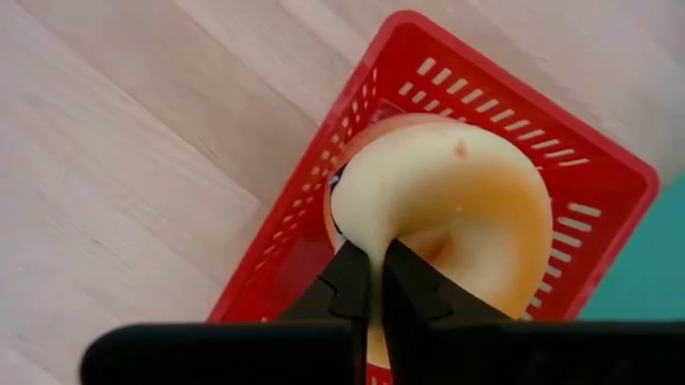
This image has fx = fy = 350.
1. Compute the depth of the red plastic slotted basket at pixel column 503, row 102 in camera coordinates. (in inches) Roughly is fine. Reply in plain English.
About 5 inches.
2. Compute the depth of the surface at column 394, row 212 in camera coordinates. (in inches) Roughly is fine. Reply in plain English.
About 4 inches.
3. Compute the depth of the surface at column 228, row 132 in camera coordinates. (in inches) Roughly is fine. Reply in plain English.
About 7 inches.
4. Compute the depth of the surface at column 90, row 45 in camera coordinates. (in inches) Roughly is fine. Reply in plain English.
About 6 inches.
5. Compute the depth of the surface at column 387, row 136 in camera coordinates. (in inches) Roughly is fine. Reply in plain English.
About 4 inches.
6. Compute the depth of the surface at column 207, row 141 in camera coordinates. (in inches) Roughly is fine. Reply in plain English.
About 7 inches.
